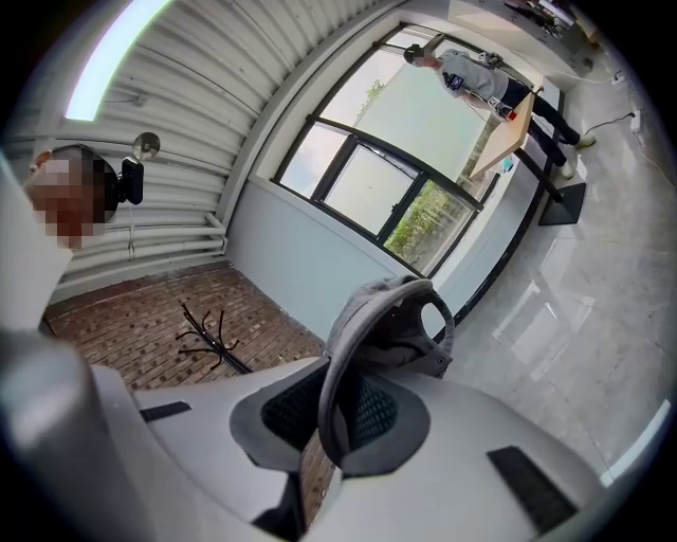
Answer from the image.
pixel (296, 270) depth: 1.67 m
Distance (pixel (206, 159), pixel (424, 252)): 2.53 m
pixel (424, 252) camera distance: 1.57 m
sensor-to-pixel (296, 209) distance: 1.53 m
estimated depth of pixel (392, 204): 1.55 m
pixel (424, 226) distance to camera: 1.51 m
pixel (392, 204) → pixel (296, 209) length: 1.00 m
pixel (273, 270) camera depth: 1.76 m
